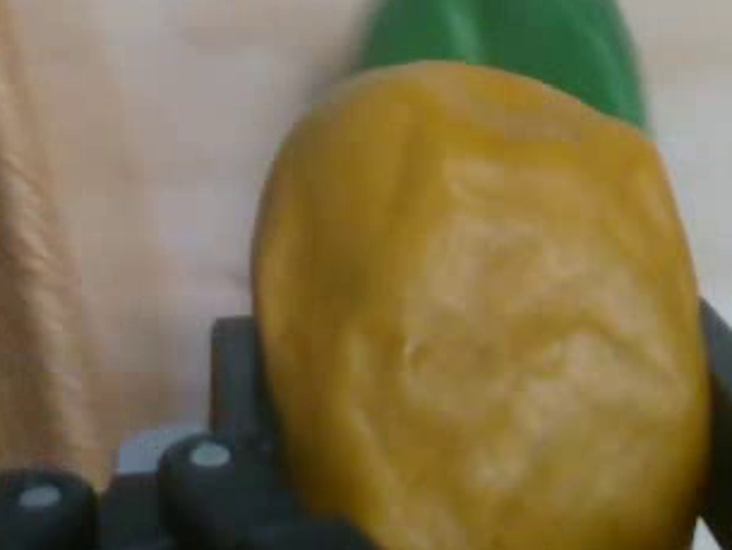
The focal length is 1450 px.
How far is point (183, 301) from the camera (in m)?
0.350
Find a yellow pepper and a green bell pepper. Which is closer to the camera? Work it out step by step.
Yellow pepper: at (476, 291), depth ≈ 15.2 cm
Green bell pepper: at (529, 10), depth ≈ 31.2 cm
Comparison: 15.2 < 31.2
Answer: yellow pepper
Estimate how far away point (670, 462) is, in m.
0.149
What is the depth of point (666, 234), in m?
0.163
